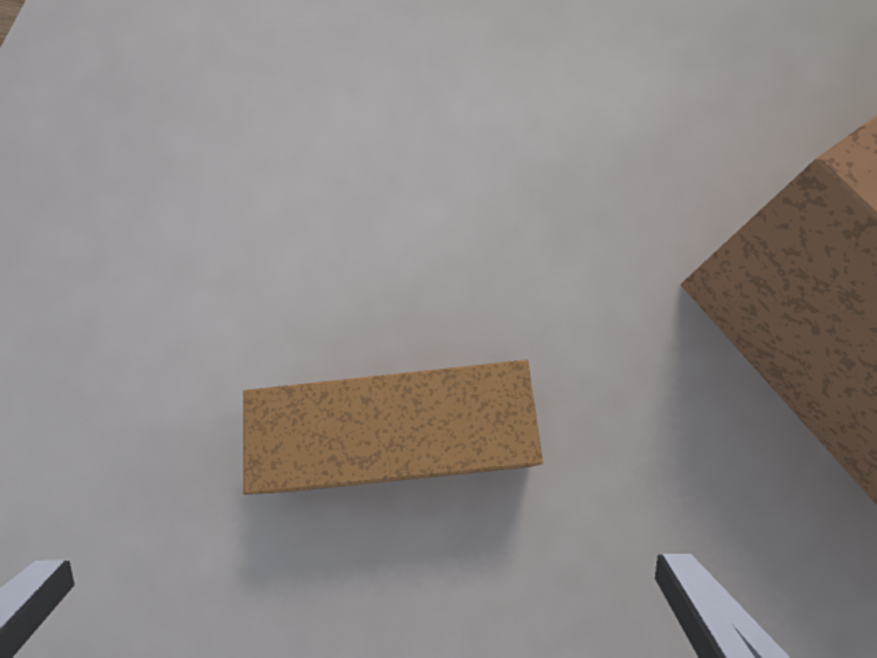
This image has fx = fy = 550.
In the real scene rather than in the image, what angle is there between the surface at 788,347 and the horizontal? 90 deg
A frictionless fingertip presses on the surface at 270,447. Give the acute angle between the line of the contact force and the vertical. 0 deg
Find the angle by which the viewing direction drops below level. 74 deg
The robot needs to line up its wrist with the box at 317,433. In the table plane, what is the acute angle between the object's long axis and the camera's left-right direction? 6 deg
